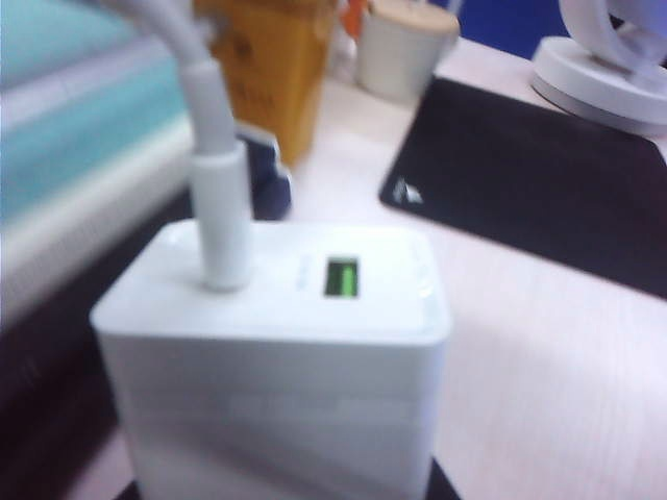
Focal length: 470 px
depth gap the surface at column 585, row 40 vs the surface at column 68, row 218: 41 centimetres
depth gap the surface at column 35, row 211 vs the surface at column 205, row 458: 10 centimetres
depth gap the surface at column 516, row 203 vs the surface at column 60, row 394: 23 centimetres
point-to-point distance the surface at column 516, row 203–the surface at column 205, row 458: 36 centimetres
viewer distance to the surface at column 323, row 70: 34 centimetres
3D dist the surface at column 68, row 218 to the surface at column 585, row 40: 62 centimetres
